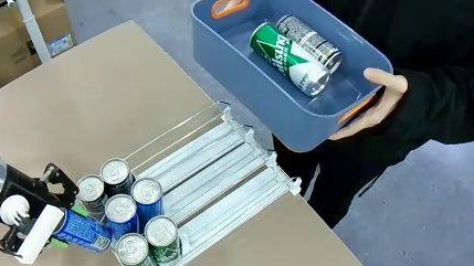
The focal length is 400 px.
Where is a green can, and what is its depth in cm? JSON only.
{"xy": [293, 62], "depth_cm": 57.0}
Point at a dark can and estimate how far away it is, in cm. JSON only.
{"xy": [160, 231], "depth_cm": 61.8}
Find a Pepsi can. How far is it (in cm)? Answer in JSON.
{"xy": [77, 230], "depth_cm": 58.3}
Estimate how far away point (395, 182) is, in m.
1.871
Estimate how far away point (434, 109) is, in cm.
54.6
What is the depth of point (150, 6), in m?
2.342
